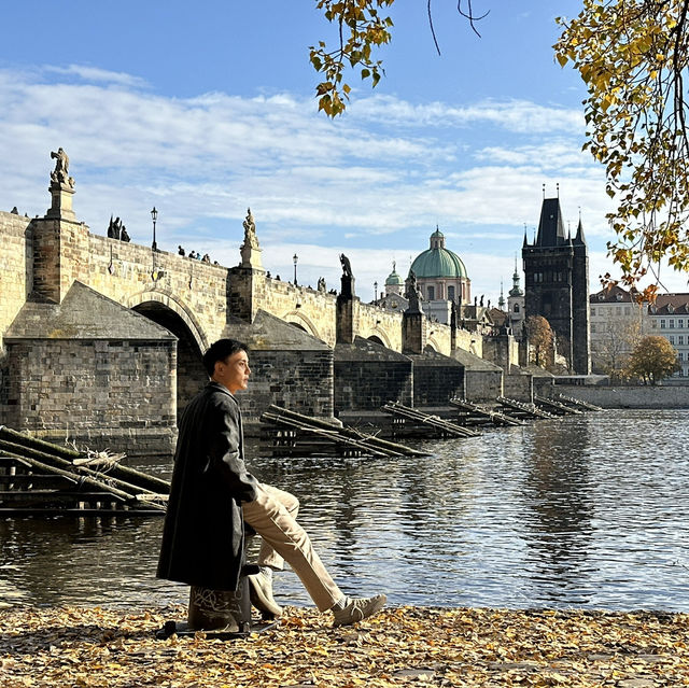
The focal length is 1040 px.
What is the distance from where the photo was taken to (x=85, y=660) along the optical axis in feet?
19.9

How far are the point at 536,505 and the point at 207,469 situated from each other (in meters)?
12.5

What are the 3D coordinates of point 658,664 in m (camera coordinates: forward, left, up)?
(6.04, -1.82, -1.86)

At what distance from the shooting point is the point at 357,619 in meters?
6.92

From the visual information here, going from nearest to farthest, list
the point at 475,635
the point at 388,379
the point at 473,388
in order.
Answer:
the point at 475,635 < the point at 388,379 < the point at 473,388

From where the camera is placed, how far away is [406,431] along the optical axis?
36781 millimetres

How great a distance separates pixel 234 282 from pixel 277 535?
27164 mm

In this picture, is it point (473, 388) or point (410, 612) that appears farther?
point (473, 388)

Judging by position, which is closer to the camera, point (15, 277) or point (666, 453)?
point (15, 277)

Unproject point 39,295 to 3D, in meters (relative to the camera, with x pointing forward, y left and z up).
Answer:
(22.91, 6.72, 1.07)

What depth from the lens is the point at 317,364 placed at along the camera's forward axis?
3262 centimetres

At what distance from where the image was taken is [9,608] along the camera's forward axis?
28.6 feet

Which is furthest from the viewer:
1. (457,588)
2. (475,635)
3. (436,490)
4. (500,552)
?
(436,490)

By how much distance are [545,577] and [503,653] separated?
4719 millimetres

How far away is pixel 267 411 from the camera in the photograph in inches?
1181

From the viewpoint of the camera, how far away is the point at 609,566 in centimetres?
1157

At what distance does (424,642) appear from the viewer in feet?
21.6

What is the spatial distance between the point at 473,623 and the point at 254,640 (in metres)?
1.72

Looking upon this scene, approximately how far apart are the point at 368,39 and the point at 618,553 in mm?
8117

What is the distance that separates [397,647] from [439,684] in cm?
88

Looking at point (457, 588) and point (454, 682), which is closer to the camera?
point (454, 682)

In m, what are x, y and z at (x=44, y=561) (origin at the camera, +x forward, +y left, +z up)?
(11.54, 3.32, -2.41)

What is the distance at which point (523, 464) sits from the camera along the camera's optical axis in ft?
88.6
